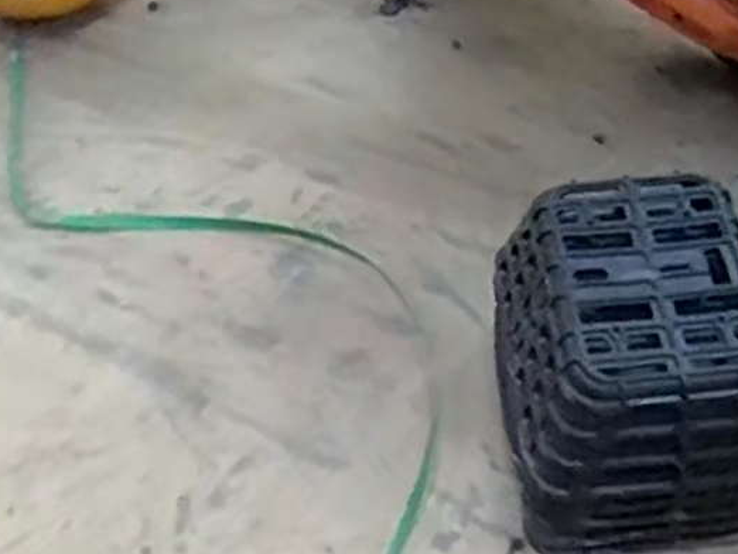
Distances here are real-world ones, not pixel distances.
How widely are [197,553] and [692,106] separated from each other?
34.08 inches

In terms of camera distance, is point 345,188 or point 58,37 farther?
point 58,37

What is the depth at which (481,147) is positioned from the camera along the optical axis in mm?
1409

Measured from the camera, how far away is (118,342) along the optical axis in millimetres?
1245

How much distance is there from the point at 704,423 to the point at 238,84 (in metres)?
0.870

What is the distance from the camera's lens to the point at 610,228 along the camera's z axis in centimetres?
104.2

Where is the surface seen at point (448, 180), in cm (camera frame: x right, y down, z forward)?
(10.2, -12.3, 139.7)

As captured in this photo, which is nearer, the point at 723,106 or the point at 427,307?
the point at 427,307

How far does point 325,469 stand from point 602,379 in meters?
0.325

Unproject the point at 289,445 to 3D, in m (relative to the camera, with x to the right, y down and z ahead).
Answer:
(-0.079, 0.169, 1.137)

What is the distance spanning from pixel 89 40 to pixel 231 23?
203mm

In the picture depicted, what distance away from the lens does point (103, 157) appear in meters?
1.436

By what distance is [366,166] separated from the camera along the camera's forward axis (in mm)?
1437

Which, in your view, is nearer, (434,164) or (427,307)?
(427,307)

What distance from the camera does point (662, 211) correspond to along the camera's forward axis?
3.438 feet

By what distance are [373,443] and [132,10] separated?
858 mm

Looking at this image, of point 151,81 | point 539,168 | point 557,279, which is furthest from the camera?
point 151,81

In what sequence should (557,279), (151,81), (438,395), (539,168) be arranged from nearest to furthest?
(557,279)
(438,395)
(539,168)
(151,81)

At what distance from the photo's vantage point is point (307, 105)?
152.1cm

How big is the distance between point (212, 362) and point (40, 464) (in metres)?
0.196

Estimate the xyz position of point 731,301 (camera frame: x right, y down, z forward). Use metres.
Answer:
(0.324, 0.023, 0.964)

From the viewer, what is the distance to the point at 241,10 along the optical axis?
1641 millimetres

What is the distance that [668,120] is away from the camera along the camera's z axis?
1474 mm
